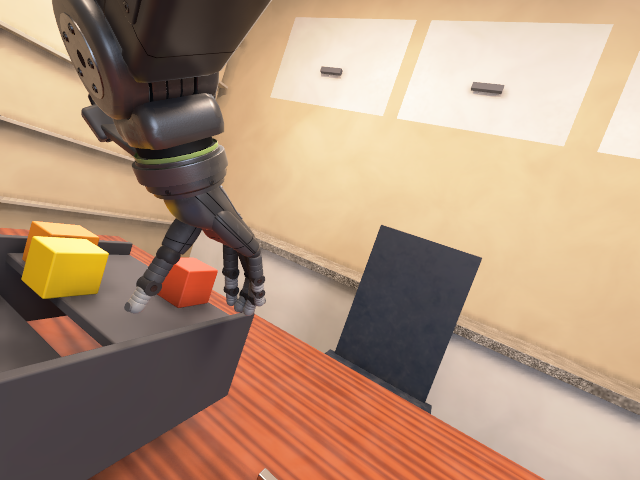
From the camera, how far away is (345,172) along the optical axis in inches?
86.57

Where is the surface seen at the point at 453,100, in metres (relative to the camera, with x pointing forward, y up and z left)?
(1.918, 0.920, -0.881)

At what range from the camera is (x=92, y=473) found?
0.789ft

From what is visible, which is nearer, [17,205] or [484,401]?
[484,401]

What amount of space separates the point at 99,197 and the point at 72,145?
0.390 m

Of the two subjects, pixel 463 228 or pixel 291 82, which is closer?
pixel 463 228

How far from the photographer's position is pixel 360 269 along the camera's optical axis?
2.103 m

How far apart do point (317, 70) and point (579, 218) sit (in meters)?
2.063

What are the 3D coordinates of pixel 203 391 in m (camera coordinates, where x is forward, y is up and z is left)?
(0.337, -0.176, 0.135)

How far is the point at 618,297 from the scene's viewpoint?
1524 millimetres

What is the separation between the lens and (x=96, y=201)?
214.8 cm

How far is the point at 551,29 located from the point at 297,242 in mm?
2092

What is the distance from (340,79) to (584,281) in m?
2.071

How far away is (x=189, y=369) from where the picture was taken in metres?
0.303

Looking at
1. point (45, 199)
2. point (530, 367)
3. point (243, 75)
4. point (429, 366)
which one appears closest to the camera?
point (429, 366)

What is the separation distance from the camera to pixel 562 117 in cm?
167.1

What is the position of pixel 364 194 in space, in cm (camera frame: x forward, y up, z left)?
(212.6, 33.3, -32.6)

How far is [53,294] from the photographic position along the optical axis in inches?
11.52

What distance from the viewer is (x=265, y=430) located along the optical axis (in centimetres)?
43.2

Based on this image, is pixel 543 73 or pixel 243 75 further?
pixel 243 75

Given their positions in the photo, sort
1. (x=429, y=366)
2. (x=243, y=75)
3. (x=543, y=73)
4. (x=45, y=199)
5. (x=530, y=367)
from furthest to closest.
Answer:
(x=243, y=75) → (x=45, y=199) → (x=543, y=73) → (x=530, y=367) → (x=429, y=366)

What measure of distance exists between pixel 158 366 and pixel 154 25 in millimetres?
262

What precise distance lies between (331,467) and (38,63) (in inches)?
96.03
